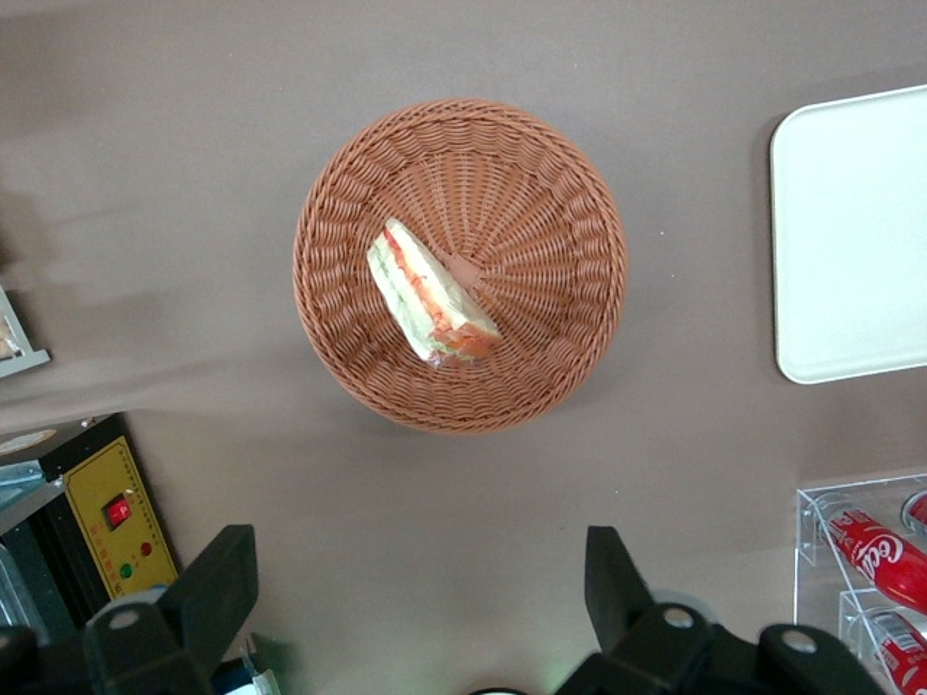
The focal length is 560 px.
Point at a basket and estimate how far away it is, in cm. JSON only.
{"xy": [551, 216], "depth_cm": 51.8}
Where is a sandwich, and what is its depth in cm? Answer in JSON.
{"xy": [428, 297], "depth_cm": 44.3}
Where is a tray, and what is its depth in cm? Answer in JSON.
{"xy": [855, 230], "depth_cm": 53.5}
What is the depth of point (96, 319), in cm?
55.9
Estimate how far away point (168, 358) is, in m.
0.570
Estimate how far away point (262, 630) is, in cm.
65.3
